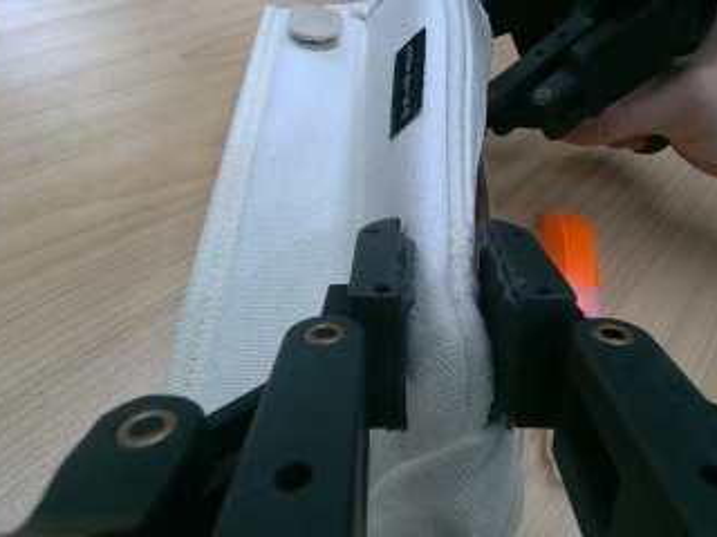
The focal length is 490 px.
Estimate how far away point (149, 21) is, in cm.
24.3
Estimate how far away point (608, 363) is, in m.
0.069
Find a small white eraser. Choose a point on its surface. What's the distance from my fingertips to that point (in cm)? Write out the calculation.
Where the fingertips would meet: at (453, 277), depth ≈ 11.2 cm
Small white eraser: at (312, 23), depth ≈ 23.9 cm
Ahead = object depth − fingertip depth = 23.9 − 11.2 = 12.7 cm
Right of the fingertips ≈ -5.8 cm
Down from the fingertips ≈ -12.3 cm
Distance = √(ahead² + right² + down²) = √(12.7² + (-5.8)² + (-12.3)²) = 18.6 cm
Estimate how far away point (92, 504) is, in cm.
4.8
